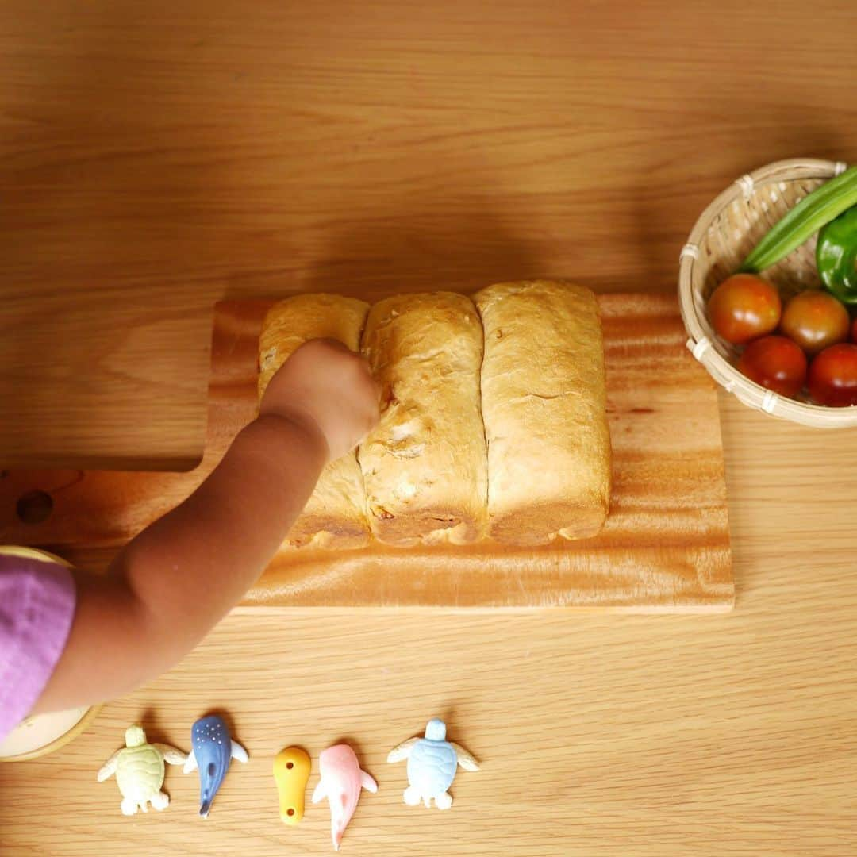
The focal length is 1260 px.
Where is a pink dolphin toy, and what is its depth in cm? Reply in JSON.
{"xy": [341, 786], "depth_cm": 61.9}
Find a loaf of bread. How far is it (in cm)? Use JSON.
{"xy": [543, 411], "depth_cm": 60.9}
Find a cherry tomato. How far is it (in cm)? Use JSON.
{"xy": [743, 309], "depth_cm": 66.0}
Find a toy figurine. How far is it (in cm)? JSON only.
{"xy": [212, 757], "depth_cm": 62.3}
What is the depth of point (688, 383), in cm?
68.7
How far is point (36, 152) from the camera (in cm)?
77.2
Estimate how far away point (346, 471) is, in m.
0.614
